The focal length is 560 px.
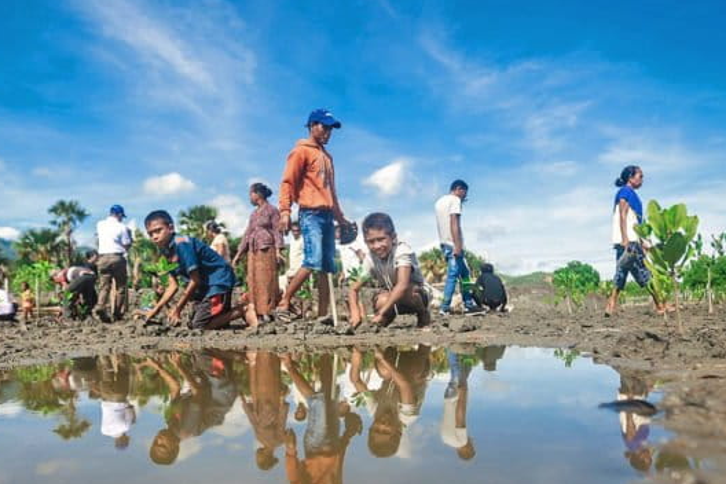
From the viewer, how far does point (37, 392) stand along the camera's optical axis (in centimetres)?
286

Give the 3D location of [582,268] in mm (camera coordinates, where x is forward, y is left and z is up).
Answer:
(23045, -8846, -1097)

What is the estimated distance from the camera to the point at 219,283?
6.33 m

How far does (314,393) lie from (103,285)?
277 inches

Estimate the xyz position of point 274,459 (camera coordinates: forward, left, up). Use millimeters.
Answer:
(1541, 249, -608)

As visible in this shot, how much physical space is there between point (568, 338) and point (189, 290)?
382 centimetres

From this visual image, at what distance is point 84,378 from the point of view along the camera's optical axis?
10.8 ft

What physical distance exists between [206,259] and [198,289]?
1.18 ft

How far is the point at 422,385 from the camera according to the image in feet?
8.93

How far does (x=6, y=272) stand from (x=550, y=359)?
42488mm

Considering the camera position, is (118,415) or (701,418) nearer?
(701,418)

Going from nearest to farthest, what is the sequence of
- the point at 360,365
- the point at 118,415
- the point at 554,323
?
the point at 118,415 < the point at 360,365 < the point at 554,323

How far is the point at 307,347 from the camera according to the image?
460cm

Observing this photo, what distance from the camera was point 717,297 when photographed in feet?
69.5

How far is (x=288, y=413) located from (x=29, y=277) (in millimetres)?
12991

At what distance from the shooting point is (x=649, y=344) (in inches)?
152

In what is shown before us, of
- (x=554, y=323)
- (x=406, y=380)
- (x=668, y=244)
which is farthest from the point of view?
(x=554, y=323)

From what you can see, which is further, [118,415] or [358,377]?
[358,377]

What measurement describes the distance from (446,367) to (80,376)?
228 centimetres

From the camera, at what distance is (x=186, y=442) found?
1.77 meters

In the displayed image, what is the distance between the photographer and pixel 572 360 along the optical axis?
3501 mm

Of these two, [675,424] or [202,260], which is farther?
[202,260]

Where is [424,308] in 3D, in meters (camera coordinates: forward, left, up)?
(5.84, -0.63, -0.70)
